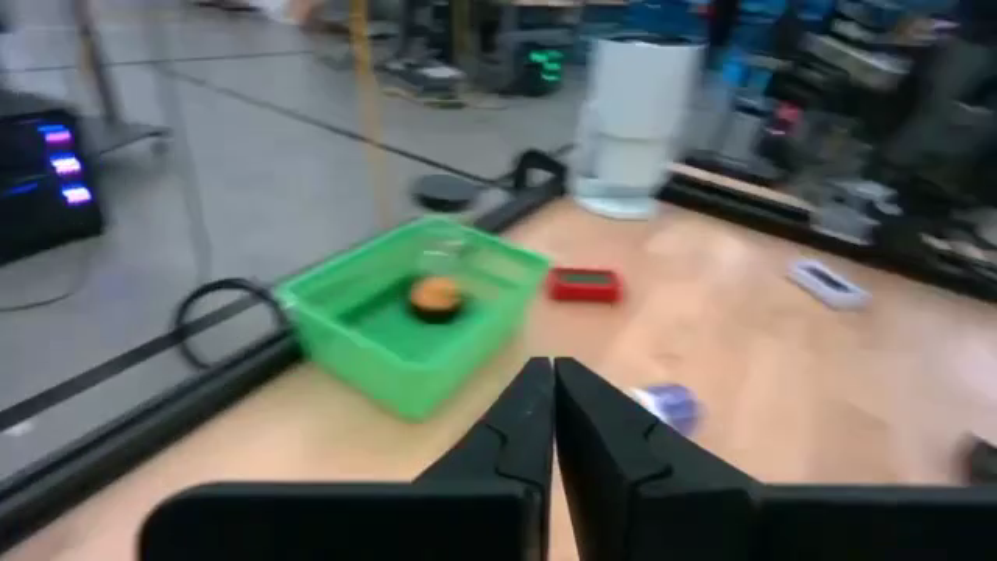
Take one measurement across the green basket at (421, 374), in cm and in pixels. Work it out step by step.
Physical size ≈ 14.9 cm
Edge pixels: (331, 373), (479, 230)
Size in the image = sqrt((479 - 331)^2 + (373 - 230)^2) = 206 px
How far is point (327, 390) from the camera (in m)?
0.309
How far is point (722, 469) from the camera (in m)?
0.060
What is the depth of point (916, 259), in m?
0.536
